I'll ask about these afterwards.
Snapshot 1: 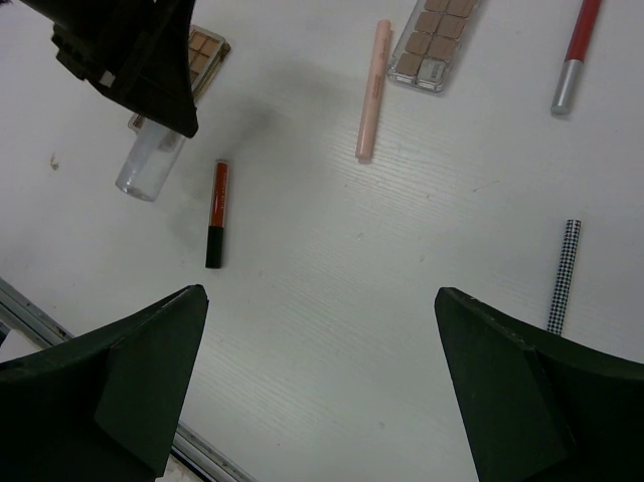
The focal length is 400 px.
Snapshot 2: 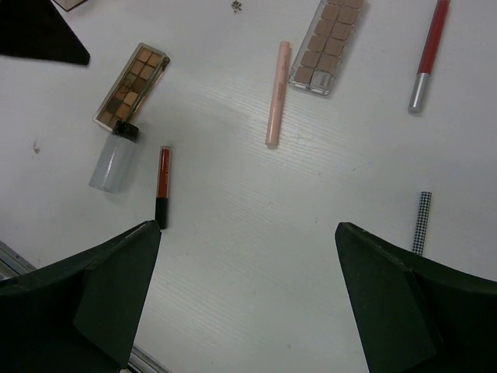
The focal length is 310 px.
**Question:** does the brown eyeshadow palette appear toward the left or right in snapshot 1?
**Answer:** right

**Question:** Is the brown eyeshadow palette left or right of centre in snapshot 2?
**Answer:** left

